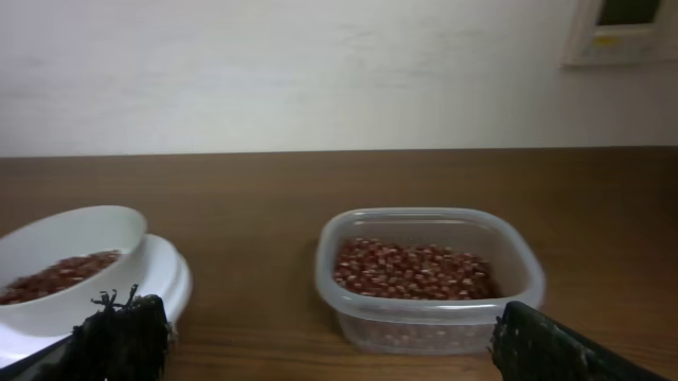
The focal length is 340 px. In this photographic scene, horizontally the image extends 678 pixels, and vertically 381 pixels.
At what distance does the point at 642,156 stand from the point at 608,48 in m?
0.19

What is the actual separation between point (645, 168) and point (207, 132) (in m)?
0.72

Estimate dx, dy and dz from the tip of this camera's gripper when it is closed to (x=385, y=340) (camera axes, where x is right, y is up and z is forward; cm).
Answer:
(3.6, -7.6, 15.8)

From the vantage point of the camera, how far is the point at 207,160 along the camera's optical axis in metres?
0.62

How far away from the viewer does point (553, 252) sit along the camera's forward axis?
36.7 cm

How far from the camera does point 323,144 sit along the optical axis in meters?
0.63

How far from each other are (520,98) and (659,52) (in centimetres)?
20.3

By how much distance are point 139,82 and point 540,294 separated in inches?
25.43

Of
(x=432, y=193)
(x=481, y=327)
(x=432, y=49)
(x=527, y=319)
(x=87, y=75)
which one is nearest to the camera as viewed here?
(x=527, y=319)

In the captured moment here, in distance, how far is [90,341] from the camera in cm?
6.7

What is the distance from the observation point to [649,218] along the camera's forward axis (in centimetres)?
41.4

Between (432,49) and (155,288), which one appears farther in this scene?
(432,49)

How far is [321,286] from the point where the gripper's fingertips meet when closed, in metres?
0.15

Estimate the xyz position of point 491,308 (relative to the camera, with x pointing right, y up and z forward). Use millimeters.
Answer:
(97, -75, 215)

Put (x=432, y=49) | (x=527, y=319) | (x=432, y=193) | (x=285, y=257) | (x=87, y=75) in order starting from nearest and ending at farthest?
(x=527, y=319) → (x=285, y=257) → (x=432, y=193) → (x=432, y=49) → (x=87, y=75)

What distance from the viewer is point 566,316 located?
0.29m

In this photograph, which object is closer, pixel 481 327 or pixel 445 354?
pixel 481 327

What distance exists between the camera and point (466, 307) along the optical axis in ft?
0.71

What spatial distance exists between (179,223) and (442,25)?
477mm

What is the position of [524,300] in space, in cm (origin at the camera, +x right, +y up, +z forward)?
(12.3, -7.2, 22.2)

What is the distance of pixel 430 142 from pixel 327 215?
10.80 inches

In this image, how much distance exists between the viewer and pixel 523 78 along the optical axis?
55.7 centimetres

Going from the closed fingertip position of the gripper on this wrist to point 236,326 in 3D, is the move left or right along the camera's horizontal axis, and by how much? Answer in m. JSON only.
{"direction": "left", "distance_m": 0.087}

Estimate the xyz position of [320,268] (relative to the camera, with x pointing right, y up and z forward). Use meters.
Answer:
(-0.012, -0.057, 0.252)

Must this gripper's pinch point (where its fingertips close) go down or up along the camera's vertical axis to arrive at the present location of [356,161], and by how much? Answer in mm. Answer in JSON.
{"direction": "up", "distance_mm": 84}

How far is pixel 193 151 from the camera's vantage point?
644 mm

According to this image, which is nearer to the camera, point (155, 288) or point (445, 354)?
point (445, 354)
